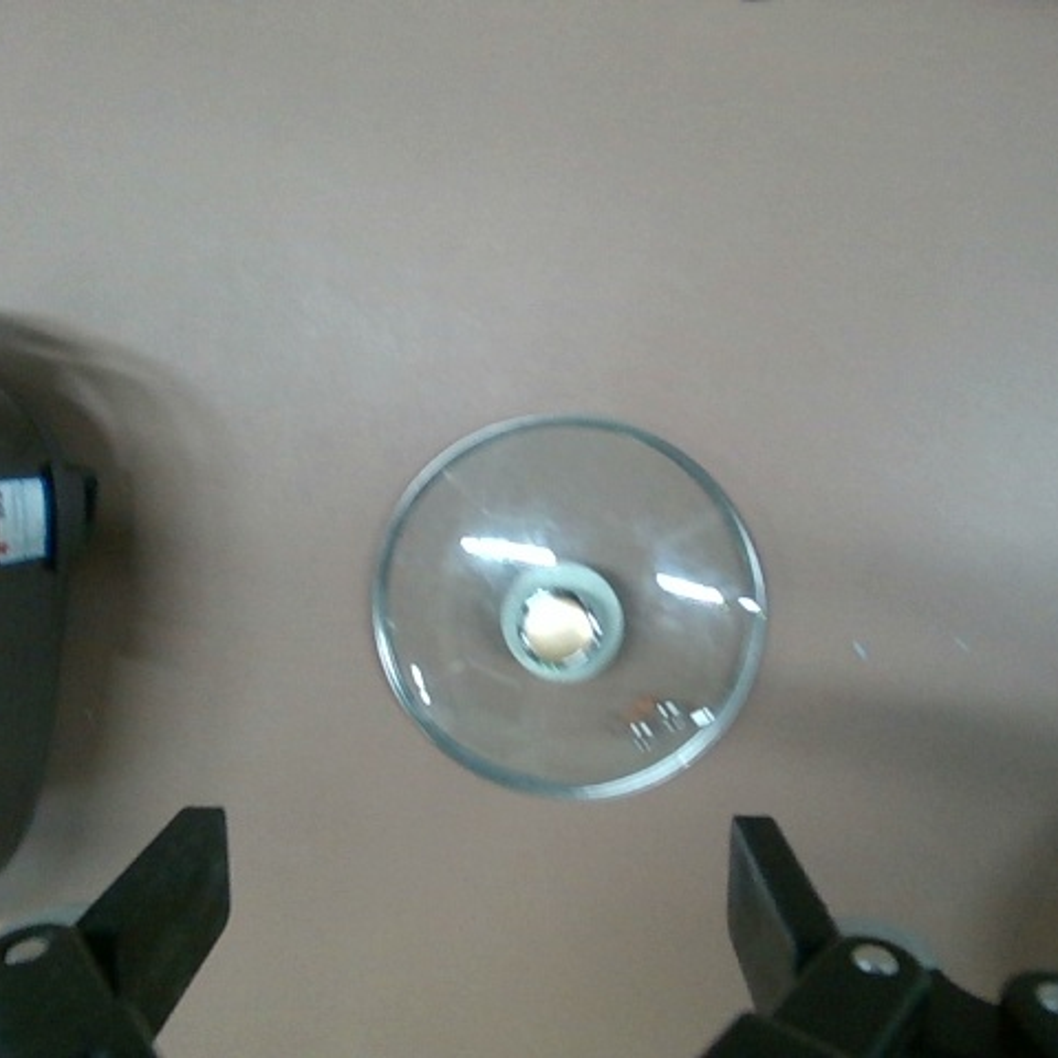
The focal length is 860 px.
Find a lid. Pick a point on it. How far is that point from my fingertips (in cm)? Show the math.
Where the fingertips would meet: at (480, 861), depth ~ 16.4 cm
Lid: at (463, 532), depth ~ 53.8 cm
Forward = object depth - fingertip depth = 53.8 - 16.4 = 37.4 cm
Right of the fingertips ~ -3.3 cm
Down from the fingertips ~ -6.6 cm
Straight-line distance = sqrt(forward**2 + right**2 + down**2) = sqrt(37.4**2 + (-3.3)**2 + (-6.6)**2) = 38.1 cm
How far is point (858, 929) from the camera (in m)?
0.536
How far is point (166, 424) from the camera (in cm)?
55.1
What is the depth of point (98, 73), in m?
0.534
